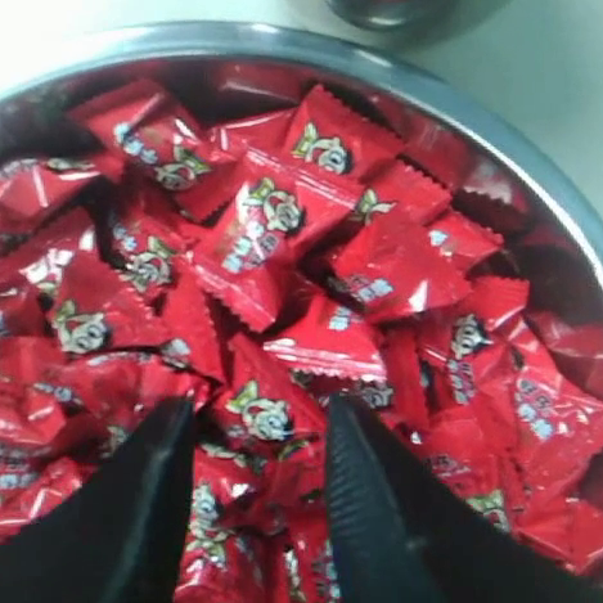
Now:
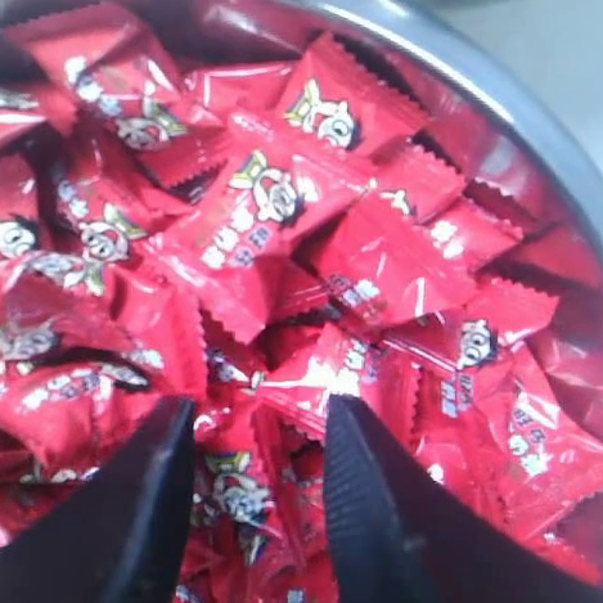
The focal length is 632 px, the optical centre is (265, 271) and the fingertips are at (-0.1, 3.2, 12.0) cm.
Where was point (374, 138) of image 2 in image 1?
[363, 163]
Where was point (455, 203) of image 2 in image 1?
[444, 214]
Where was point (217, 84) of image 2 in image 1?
[233, 134]
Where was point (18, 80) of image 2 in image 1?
[79, 152]
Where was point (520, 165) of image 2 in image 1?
[502, 175]
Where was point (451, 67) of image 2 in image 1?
[426, 102]
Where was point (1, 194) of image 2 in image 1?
[70, 239]
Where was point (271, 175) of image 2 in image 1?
[278, 196]
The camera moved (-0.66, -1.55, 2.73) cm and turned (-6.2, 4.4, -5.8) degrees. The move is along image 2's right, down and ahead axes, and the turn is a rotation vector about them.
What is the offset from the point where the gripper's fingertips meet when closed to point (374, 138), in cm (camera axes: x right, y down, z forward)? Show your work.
Same point in image 1: (363, 163)
Lens distortion: small
Without the rotation = (363, 163) rotated by (6.2, -4.4, 5.8) degrees = (330, 101)
Parallax in x = 330 - 374 = -44 px
Pixels from centre = 330 - 265 = 65 px
Depth = (focal length * move right - pixels from centre * move ahead) / parallax = (632 * (-0.66) - 65 * 2.73) / (-44) = (-417.12 - 177.45) / (-44) = -594.57 / (-44) = 13.5 cm
Right of the camera = (x - centre x) * depth / focal length = (374 - 265) * 13.5 / 632 = 2.3 cm
Down from the camera = (y - centre y) * depth / focal length = (138 - 271) * 13.5 / 632 = -2.8 cm
From the fingertips = (right, down, depth) - fingertips = (2.3, -2.8, 13.5) - (-0.1, 3.2, 12.0) = (2.4, -6.0, 1.5) cm
Between the fingers? no
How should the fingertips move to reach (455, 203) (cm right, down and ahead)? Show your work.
Same point in image 1: (444, 214)
Lens distortion: small
Without the rotation = (444, 214) rotated by (6.2, -4.4, 5.8) degrees = (403, 162)
Parallax in x = 403 - 455 = -52 px
Pixels from centre = 403 - 265 = 138 px
Depth = (focal length * move right - pixels from centre * move ahead) / parallax = (632 * (-0.66) - 138 * 2.73) / (-52) = (-417.12 - 376.74) / (-52) = -793.86 / (-52) = 15.3 cm
Right of the camera = (x - centre x) * depth / focal length = (455 - 265) * 15.3 / 632 = 4.6 cm
Down from the camera = (y - centre y) * depth / focal length = (203 - 271) * 15.3 / 632 = -1.6 cm
From the fingertips = (right, down, depth) - fingertips = (4.6, -1.6, 15.3) - (-0.1, 3.2, 12.0) = (4.7, -4.8, 3.3) cm
Between the fingers? no
